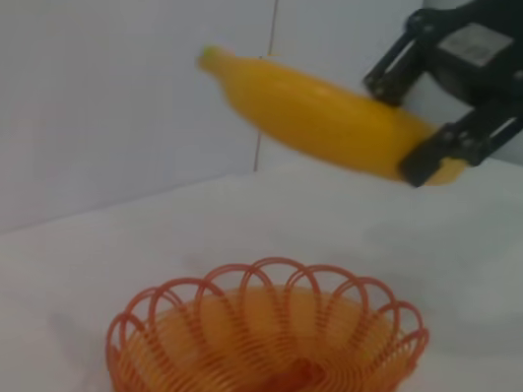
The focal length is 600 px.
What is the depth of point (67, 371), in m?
0.335
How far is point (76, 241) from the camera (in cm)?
48.9
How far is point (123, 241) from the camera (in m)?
0.497
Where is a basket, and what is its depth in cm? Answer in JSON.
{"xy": [293, 341], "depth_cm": 34.8}
